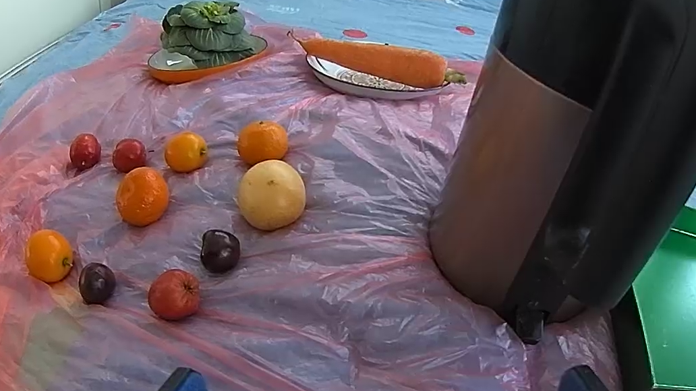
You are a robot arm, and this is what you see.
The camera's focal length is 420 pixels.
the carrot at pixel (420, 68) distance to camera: 467 millimetres
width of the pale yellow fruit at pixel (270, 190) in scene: 50 millimetres
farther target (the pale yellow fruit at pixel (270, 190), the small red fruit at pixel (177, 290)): The pale yellow fruit
